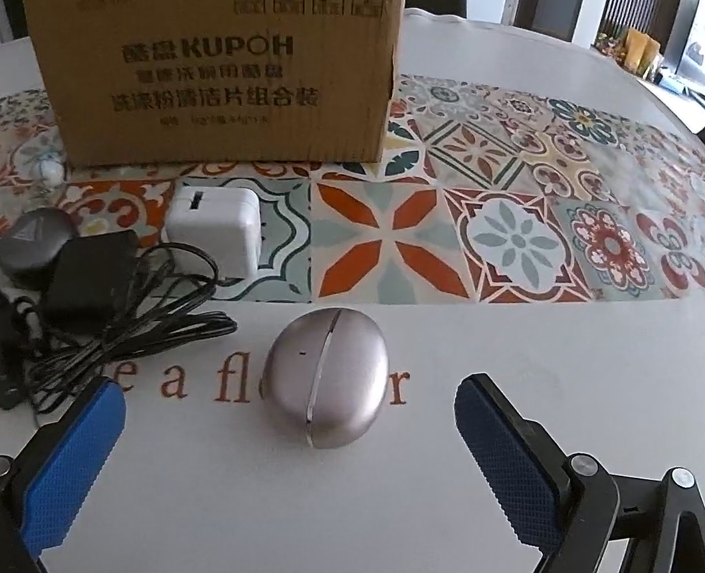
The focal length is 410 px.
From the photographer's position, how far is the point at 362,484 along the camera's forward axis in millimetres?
160

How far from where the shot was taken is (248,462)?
0.158 meters

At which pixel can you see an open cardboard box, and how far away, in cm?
(216, 71), 20.7 cm

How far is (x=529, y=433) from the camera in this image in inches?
3.27

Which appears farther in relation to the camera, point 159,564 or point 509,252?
point 509,252

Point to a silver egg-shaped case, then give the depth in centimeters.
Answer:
(327, 387), 15.6 centimeters

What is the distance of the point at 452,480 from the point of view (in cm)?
16.4

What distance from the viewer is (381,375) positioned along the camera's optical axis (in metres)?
0.164

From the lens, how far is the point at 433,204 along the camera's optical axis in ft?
0.877

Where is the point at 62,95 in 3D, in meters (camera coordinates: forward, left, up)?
(0.196, 0.186, 0.125)

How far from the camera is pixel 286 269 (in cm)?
22.1

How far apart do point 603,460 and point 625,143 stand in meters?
0.385

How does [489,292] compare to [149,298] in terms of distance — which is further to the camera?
[489,292]

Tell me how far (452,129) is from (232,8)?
218 millimetres

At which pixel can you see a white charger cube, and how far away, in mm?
[214,230], 181 mm

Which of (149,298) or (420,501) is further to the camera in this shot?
(149,298)

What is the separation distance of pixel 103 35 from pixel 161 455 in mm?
230

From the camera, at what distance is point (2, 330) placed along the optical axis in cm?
14.4

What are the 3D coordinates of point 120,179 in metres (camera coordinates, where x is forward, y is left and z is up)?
(0.251, 0.164, 0.076)

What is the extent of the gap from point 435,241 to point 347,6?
14.6 centimetres
